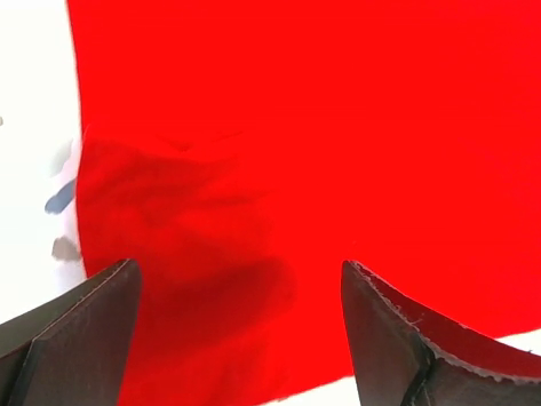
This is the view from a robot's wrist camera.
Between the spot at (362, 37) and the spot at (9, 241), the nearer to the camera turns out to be the spot at (9, 241).
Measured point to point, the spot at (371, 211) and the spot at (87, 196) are 117 mm apart.
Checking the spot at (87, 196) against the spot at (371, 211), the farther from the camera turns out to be the spot at (371, 211).
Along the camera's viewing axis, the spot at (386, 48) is 192 mm out.
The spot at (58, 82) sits 153 mm from the camera.
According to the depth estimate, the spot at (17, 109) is 150 mm from the camera.
